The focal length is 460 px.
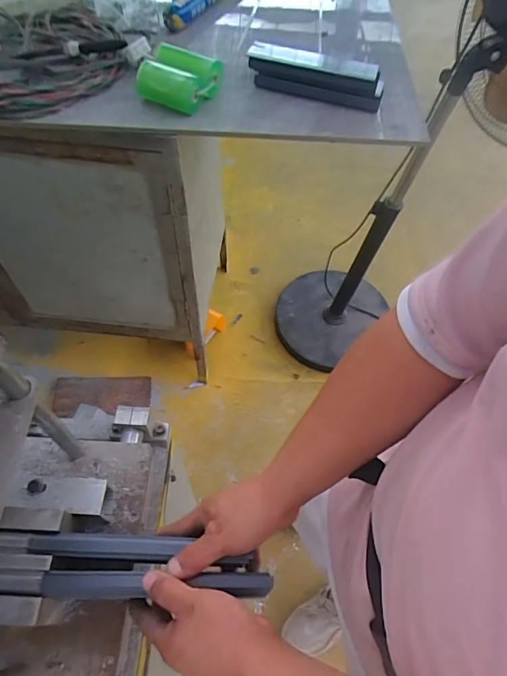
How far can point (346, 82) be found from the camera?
77.1 centimetres

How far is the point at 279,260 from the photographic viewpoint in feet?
6.08

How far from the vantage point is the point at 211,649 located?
375 mm

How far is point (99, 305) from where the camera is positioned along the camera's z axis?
3.883 ft

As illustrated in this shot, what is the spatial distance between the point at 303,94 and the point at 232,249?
1.01m

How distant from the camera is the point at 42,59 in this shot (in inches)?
30.06

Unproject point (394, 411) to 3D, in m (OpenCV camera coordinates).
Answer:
(0.127, 0.066, 0.409)

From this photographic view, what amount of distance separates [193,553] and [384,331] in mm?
277

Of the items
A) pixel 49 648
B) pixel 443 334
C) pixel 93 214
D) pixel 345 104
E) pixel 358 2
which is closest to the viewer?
pixel 443 334

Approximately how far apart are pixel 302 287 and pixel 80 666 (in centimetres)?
146.2

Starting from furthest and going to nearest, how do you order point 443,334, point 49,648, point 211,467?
1. point 211,467
2. point 49,648
3. point 443,334

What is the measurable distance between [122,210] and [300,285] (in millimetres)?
1019

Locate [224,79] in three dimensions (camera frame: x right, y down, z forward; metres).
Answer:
(-0.049, -0.437, 0.771)

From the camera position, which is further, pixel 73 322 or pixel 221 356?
pixel 221 356

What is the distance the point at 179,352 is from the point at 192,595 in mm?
1224

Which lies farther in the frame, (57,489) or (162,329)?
(162,329)

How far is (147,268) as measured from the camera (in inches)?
40.72

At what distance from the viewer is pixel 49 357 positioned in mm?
1560

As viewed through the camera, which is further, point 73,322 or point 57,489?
point 73,322

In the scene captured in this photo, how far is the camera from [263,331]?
1.68 metres

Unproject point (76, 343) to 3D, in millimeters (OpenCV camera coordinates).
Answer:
(-609, 17, 1563)

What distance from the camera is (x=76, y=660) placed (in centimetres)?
46.5

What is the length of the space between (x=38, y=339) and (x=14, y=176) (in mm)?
801
